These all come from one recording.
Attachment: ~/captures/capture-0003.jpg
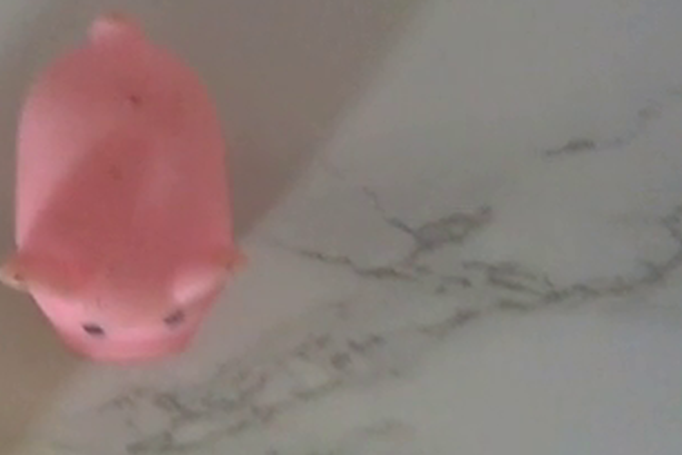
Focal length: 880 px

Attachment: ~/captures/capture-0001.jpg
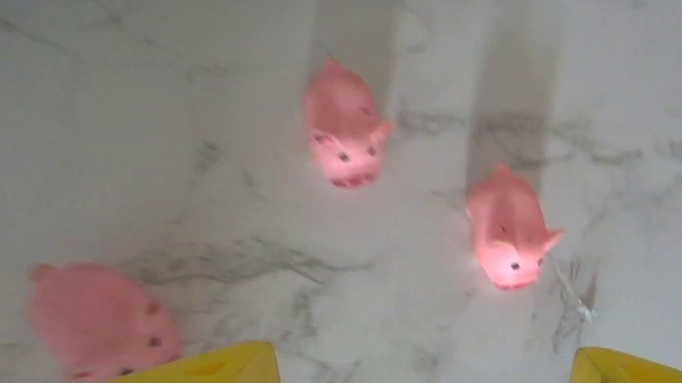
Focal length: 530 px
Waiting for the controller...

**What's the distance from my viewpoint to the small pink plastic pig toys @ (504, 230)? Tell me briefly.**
Roughly 204 mm from the viewpoint.

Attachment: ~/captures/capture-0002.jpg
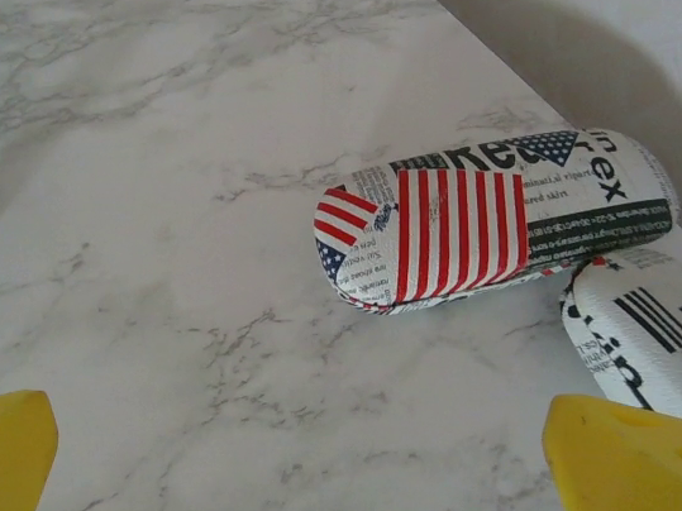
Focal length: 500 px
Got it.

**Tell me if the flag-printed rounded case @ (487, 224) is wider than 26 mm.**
yes

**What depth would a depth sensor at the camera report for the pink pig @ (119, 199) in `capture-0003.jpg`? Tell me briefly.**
The pink pig @ (119, 199) in `capture-0003.jpg` sits about 116 mm away.

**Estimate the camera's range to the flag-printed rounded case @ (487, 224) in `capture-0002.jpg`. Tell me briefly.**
Maybe 199 mm.

